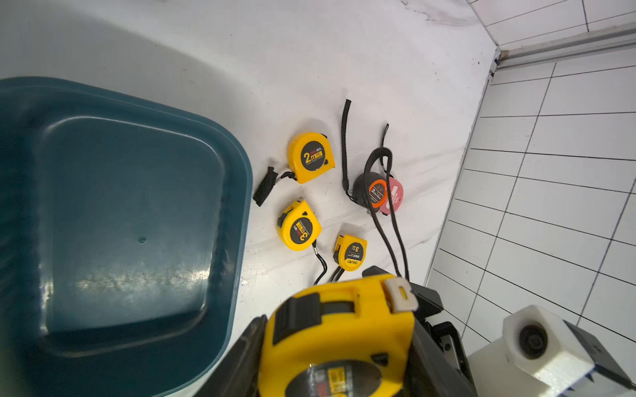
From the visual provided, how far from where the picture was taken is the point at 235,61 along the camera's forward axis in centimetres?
23.3

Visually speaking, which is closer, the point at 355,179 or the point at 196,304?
the point at 196,304

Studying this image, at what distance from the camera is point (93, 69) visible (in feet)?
0.59

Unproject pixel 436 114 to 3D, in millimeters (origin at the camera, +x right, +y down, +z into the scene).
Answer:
(228, -159, 455)

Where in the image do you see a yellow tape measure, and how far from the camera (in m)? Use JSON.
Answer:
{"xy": [340, 330], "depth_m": 0.071}

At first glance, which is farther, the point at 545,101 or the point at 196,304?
the point at 545,101

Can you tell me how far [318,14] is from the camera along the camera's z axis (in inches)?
10.64

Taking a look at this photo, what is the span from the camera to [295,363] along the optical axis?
71 mm

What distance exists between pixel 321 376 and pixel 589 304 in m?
0.62

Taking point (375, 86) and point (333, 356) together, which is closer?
point (333, 356)

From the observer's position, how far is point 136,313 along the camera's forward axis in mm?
237

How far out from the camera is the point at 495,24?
47.6cm

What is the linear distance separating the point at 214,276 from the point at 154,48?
0.734 feet

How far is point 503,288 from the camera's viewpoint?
515mm

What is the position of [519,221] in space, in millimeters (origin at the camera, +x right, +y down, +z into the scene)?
(444, 49, 509)

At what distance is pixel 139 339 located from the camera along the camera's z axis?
0.24m

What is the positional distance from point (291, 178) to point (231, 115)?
102 millimetres

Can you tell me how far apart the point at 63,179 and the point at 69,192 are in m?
0.01
